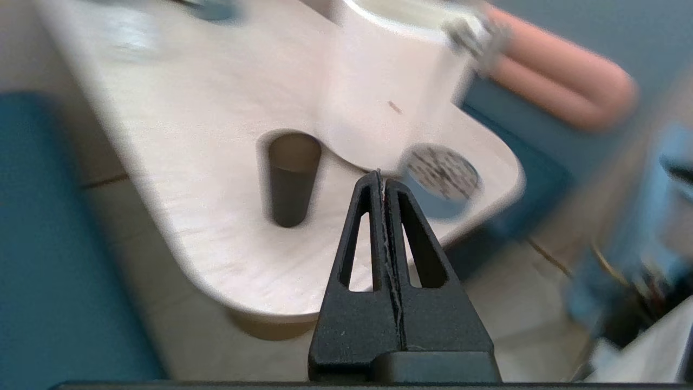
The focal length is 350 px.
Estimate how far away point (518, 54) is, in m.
1.263
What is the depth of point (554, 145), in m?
1.371
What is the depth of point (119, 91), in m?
0.671
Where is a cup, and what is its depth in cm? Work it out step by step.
Position in the image: (294, 149)
Edges: (277, 224), (298, 131)
Size in pixels = √((298 - 277)² + (224 - 131)²) = 95 px
True size ≈ 13.5 cm
Distance = focal length × true size / size in pixels = 350 × 13.5 / 95 = 49.7 cm
